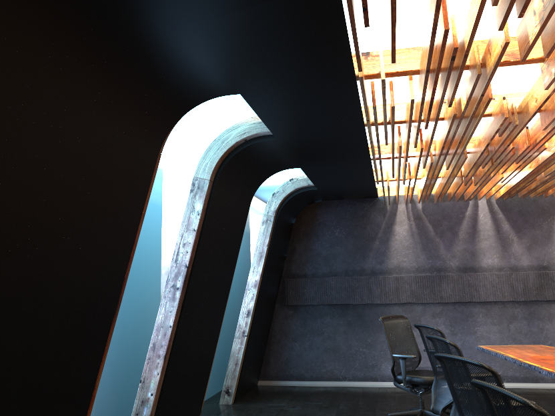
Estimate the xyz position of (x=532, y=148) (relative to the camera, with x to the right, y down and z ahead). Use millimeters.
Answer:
(2599, -613, 6029)

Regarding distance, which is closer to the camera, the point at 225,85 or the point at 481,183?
the point at 225,85

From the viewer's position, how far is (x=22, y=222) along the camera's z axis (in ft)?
9.88

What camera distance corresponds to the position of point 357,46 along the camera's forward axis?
3224 mm

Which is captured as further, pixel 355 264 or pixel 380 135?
pixel 355 264

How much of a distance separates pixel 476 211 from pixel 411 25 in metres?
6.20

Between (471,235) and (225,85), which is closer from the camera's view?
(225,85)

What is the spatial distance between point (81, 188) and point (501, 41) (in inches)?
103

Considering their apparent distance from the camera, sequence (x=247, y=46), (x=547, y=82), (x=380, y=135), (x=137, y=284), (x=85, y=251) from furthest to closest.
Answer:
1. (x=380, y=135)
2. (x=137, y=284)
3. (x=547, y=82)
4. (x=85, y=251)
5. (x=247, y=46)

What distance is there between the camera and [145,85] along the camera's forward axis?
3.70 m

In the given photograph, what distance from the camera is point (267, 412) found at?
26.8 feet

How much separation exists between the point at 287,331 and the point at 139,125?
7.05 meters

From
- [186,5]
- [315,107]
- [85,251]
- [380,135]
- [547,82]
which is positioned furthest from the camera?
[380,135]

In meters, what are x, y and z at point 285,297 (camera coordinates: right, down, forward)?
(0.14, 1.54, 10.46)

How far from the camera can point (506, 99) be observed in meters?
5.32

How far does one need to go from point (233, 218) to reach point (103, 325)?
274 cm

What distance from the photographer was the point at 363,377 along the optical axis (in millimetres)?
10081

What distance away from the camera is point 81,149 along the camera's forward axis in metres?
3.37

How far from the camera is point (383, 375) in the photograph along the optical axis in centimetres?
1002

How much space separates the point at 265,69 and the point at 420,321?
7171 mm

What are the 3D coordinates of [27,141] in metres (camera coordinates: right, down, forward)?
(-1.26, -0.33, 2.88)

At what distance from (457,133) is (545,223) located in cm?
493

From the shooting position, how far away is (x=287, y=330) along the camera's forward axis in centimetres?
1040
